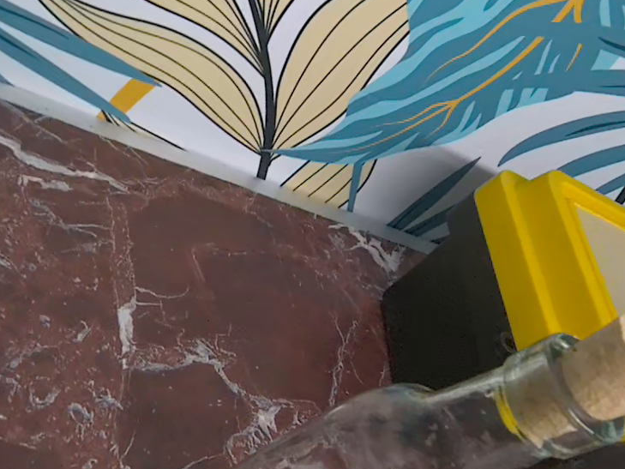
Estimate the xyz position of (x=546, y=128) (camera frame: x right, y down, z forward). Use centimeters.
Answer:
(21.4, -9.0, 60.9)

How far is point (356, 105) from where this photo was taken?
547 millimetres

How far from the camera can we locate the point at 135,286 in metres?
0.405

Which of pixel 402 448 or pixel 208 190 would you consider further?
pixel 208 190

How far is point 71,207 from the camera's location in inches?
16.10

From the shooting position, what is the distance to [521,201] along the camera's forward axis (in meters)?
0.458

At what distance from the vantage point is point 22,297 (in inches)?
13.68

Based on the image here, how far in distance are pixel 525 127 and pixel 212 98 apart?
302 mm

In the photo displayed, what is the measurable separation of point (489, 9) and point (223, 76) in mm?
214

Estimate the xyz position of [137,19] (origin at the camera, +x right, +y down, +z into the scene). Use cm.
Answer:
(-13.7, -15.2, 44.3)

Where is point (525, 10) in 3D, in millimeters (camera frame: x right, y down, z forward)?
(159, -160, 508)

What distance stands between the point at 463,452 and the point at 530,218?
0.292 metres

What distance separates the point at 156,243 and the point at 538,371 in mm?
330

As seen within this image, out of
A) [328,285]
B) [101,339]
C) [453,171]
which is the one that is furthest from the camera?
[453,171]

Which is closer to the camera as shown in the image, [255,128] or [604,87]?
[255,128]

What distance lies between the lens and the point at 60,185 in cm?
41.3

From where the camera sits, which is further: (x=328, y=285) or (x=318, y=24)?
(x=328, y=285)

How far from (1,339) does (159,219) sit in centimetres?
16.2

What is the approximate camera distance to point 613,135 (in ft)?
2.075

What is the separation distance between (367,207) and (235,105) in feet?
0.653

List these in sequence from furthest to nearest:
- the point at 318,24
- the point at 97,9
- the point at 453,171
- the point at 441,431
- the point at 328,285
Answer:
the point at 453,171
the point at 328,285
the point at 318,24
the point at 97,9
the point at 441,431

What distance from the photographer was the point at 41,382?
32.6 cm

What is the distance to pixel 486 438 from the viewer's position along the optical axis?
0.588 feet
